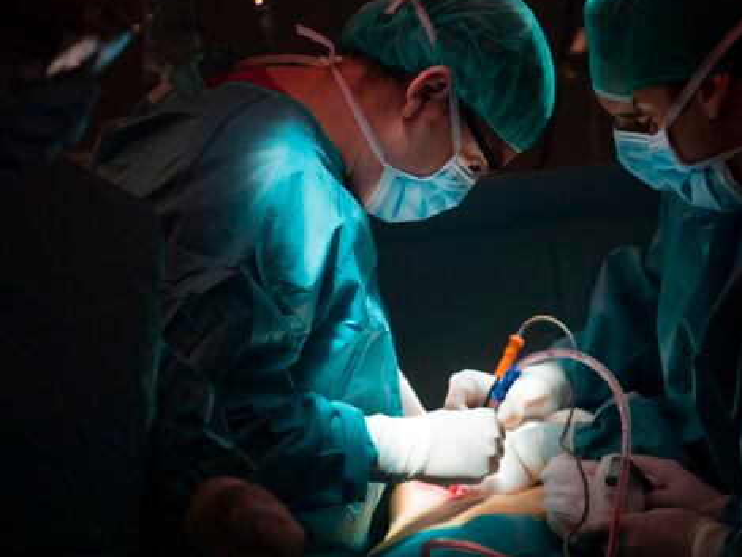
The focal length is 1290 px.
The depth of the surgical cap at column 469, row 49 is 147 cm.
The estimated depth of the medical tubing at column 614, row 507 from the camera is 140 cm.
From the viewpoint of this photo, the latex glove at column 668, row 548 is 135 cm away.
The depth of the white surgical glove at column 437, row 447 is 147 cm.
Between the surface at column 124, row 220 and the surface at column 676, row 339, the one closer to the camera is the surface at column 124, row 220.
